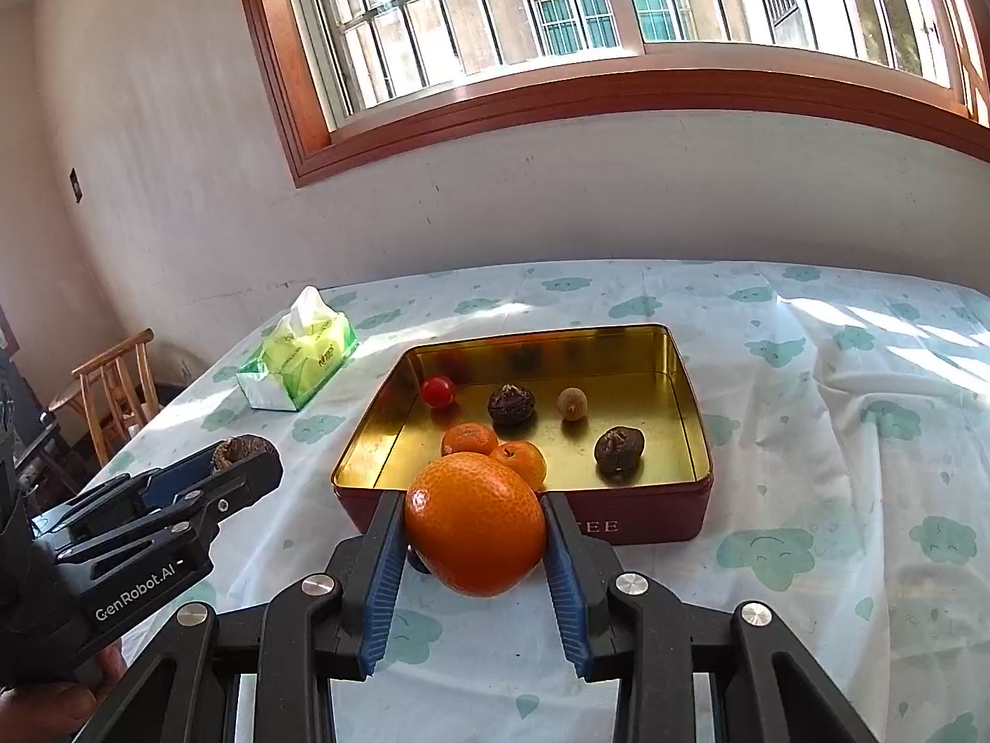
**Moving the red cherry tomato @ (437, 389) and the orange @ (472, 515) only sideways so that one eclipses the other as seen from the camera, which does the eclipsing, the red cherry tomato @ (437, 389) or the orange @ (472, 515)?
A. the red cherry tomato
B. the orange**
B

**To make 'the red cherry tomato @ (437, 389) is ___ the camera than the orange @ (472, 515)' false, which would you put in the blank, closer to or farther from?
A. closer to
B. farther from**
A

